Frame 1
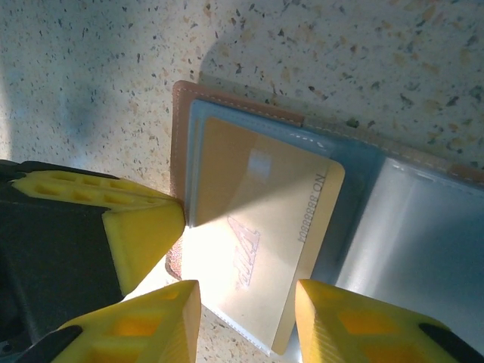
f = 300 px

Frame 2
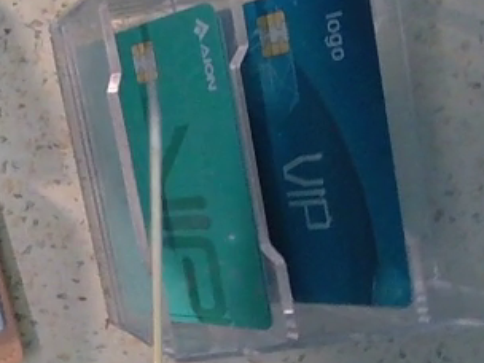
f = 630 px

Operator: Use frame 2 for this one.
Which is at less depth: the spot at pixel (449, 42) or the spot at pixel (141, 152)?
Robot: The spot at pixel (141, 152).
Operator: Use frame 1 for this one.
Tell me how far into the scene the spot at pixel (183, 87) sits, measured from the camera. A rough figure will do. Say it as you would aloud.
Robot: Thirteen centimetres.
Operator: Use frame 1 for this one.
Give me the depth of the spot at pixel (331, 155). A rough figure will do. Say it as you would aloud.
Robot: Eight centimetres.
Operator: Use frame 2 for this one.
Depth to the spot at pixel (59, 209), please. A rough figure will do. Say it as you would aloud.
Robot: Twenty centimetres.
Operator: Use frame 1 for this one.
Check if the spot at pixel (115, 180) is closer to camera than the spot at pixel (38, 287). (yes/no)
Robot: No.
